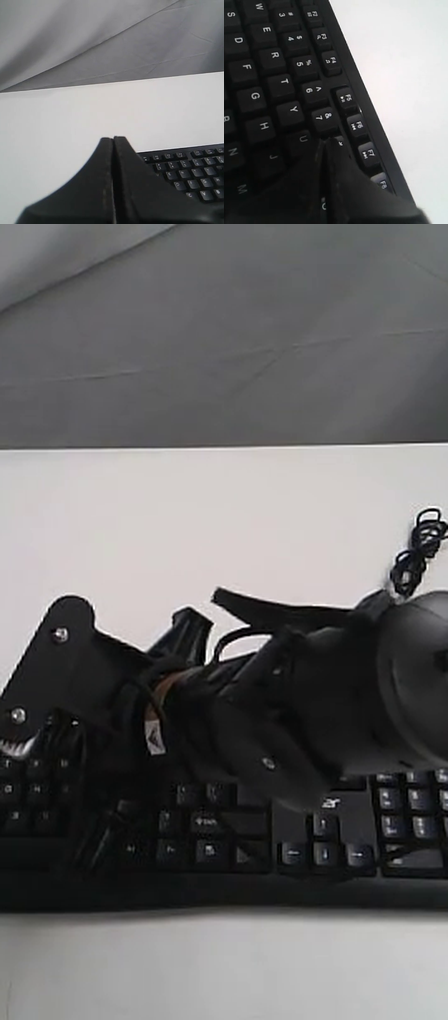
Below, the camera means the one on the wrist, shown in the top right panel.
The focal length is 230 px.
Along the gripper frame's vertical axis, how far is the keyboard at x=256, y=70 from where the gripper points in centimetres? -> 4.3 cm up.
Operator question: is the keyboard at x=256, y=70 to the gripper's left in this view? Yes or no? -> Yes.
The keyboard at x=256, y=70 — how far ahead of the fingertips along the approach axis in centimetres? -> Approximately 4.0 cm.
